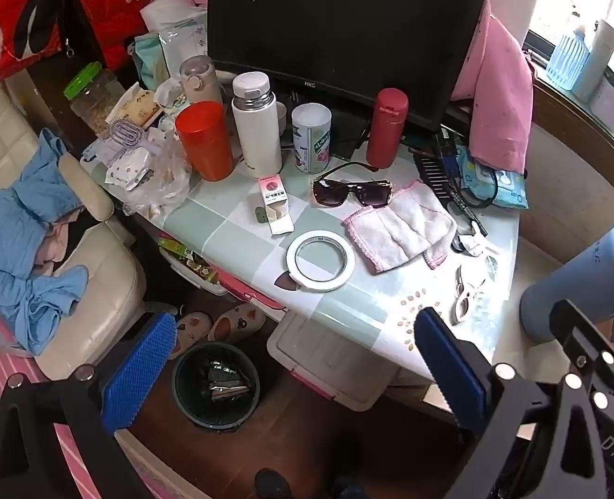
Do you think the spot at <312, 422> or the spot at <408, 227> is closer to the camera?
Answer:
spot at <408, 227>
Is distance camera to the round dark waste bin near <216, 385> smaller than 500 mm? Return a boolean.
Answer:
false
Report the depth value at the spot at <316, 433>. Answer in mm.
Answer:
944
What's the as-the-crow-flies distance from the spot at <408, 227> to the round dark waste bin near <216, 385>? Answer in mm.
Answer:
810
Looking at this photo, what's the depth of the spot at <74, 283>? Answer in mm.
Answer:
660
